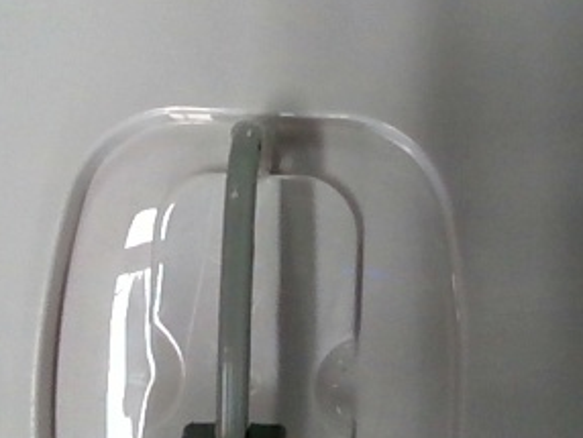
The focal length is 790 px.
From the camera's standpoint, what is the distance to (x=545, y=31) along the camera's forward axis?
213 millimetres

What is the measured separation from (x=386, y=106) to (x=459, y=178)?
28mm

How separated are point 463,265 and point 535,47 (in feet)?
0.205

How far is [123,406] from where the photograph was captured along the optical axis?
0.701ft

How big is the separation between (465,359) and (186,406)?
0.074 meters

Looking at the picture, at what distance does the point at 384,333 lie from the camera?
0.210 m

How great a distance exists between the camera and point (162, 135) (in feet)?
0.722

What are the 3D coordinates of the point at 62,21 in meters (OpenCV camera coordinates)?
(-0.066, -0.057, 0.224)

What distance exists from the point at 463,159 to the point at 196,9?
85 millimetres

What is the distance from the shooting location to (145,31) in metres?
0.222

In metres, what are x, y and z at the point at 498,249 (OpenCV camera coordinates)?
(0.054, 0.008, 0.209)

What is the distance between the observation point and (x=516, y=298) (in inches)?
8.18

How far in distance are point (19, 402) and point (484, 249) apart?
131mm

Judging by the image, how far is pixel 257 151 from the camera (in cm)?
20.9

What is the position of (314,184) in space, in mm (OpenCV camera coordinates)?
(6, -10, 214)

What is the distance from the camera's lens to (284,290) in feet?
0.693

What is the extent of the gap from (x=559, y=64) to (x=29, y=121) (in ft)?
0.485

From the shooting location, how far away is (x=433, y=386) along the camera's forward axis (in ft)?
0.681
